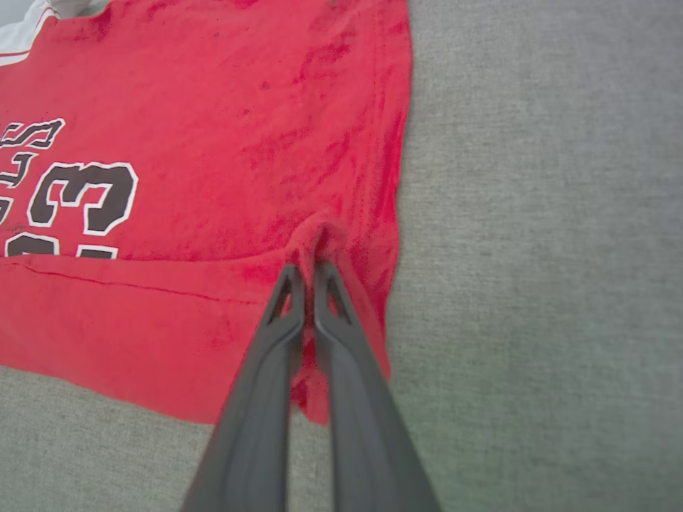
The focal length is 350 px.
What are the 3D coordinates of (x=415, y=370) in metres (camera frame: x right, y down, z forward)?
(0.027, 0.042, 0.131)

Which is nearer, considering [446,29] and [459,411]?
[459,411]

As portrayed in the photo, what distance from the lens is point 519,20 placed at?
0.176 meters

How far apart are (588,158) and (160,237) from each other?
0.624 feet

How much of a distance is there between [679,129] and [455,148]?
8.5 cm

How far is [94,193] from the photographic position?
0.181 m

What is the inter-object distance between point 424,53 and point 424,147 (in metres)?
0.058

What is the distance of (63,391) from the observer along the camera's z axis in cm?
15.5

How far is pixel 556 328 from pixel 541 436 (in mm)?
37

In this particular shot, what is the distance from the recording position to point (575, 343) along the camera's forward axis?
0.126 meters

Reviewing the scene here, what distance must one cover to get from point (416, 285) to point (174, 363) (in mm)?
103

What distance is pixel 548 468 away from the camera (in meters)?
0.117

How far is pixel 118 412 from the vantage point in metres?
0.147

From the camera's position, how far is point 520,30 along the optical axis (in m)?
0.174

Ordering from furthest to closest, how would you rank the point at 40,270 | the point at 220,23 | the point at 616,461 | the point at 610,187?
the point at 220,23, the point at 40,270, the point at 610,187, the point at 616,461

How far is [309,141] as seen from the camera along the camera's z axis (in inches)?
6.42

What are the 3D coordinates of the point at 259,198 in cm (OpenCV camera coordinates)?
(-3.8, -2.7, 15.8)

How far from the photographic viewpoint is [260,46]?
0.191 m

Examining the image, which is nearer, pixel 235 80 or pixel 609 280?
pixel 609 280

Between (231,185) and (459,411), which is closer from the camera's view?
(459,411)

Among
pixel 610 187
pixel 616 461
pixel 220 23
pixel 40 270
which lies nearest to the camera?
pixel 616 461

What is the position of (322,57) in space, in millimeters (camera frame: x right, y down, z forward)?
(-10, -102, 177)

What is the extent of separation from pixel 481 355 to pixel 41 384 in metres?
0.206
